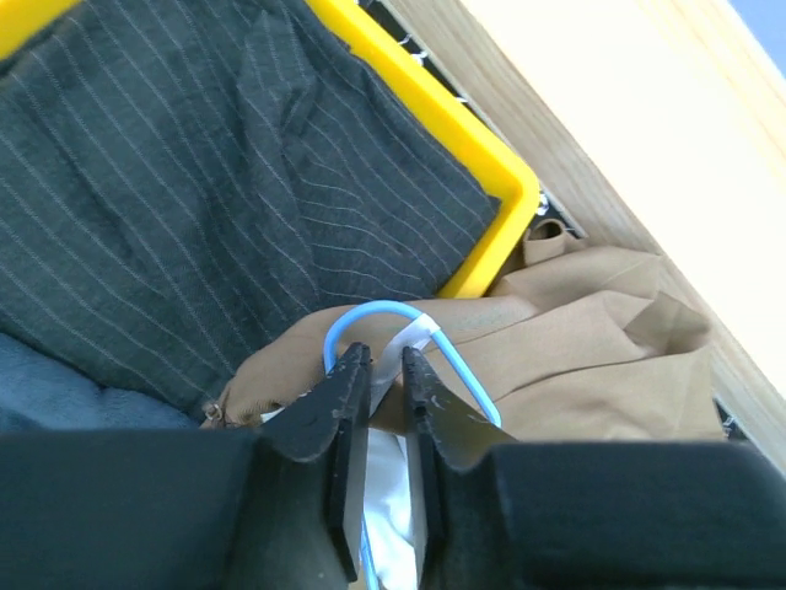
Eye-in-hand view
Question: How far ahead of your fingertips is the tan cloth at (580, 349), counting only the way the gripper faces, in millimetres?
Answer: about 67 millimetres

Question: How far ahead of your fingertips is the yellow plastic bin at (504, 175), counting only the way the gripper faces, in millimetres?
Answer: about 145 millimetres

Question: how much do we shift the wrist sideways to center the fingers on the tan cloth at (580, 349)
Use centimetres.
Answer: right: 10.3 centimetres

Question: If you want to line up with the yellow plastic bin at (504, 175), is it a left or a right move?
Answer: right

